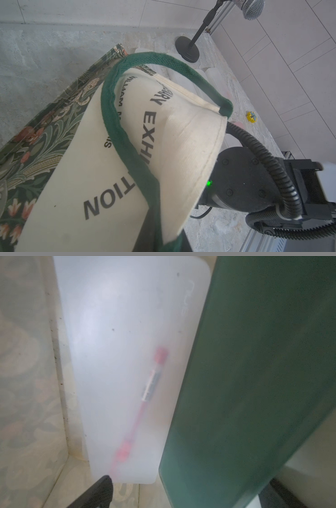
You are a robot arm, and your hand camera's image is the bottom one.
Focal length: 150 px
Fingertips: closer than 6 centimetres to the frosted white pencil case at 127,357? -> No
